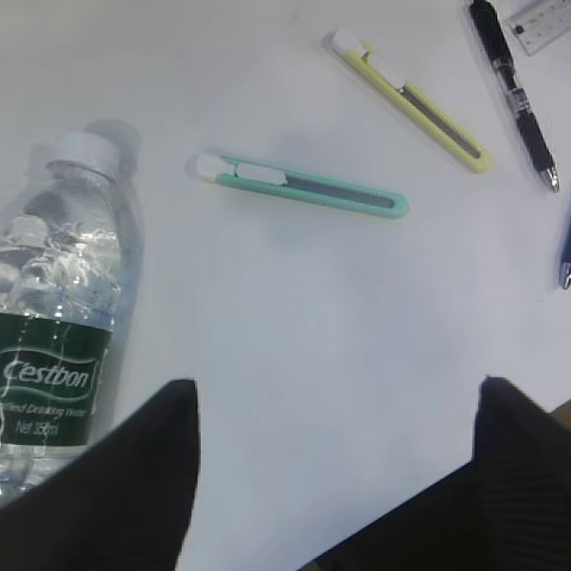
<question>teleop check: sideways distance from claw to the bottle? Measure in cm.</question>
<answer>left: 12.9</answer>
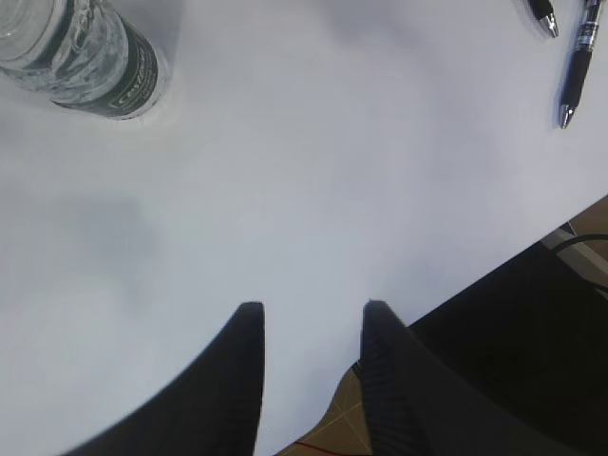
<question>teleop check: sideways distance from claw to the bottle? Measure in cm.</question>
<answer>left: 10.8</answer>
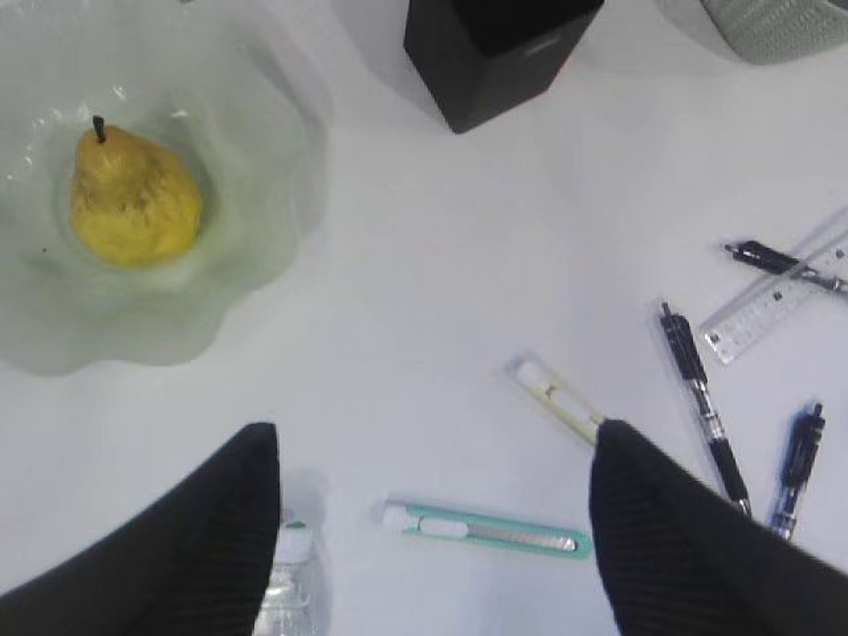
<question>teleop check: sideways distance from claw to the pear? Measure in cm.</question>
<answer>left: 15.3</answer>
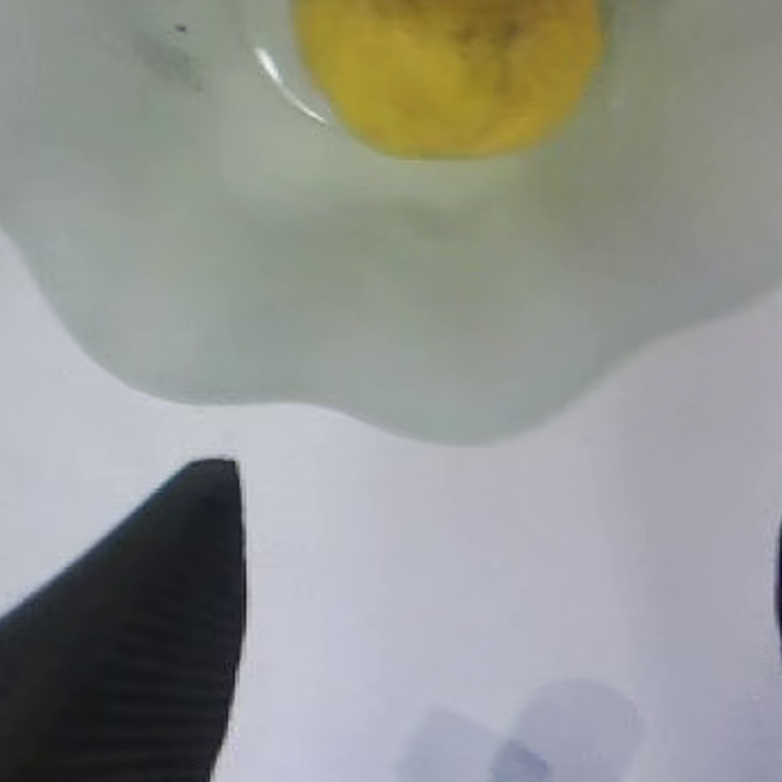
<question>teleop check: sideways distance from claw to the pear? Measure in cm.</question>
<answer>left: 1.3</answer>
